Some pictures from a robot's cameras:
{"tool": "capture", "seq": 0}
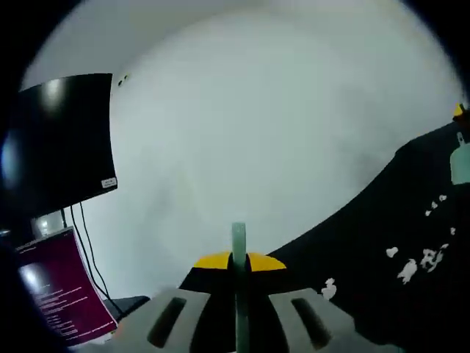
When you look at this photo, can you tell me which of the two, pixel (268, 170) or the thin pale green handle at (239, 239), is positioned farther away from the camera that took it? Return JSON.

{"result": "pixel (268, 170)"}

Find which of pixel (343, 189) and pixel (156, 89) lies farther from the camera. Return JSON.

{"result": "pixel (156, 89)"}

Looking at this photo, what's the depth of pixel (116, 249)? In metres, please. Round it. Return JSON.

{"result_m": 0.71}

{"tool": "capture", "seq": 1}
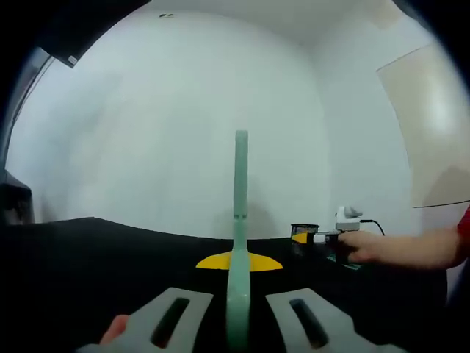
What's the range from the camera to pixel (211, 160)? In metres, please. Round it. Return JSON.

{"result_m": 0.61}

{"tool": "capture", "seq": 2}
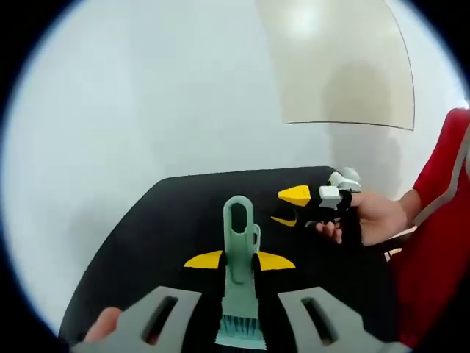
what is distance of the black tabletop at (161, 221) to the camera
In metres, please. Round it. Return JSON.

{"result_m": 0.37}

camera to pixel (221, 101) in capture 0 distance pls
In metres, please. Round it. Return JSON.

{"result_m": 0.65}

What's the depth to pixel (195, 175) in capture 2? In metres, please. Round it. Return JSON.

{"result_m": 0.58}

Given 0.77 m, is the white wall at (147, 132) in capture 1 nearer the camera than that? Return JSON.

{"result": true}

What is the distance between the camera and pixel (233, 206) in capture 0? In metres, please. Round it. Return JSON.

{"result_m": 0.61}

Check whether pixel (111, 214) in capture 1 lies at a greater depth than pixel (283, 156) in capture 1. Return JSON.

{"result": false}

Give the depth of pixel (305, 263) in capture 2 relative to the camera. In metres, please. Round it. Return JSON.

{"result_m": 0.21}

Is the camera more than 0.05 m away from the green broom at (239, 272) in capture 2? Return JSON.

{"result": true}

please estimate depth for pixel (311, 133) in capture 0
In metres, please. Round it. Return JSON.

{"result_m": 0.58}

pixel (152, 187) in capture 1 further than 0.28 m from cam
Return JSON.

{"result": true}

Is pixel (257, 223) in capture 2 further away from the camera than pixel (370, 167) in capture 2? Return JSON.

{"result": false}

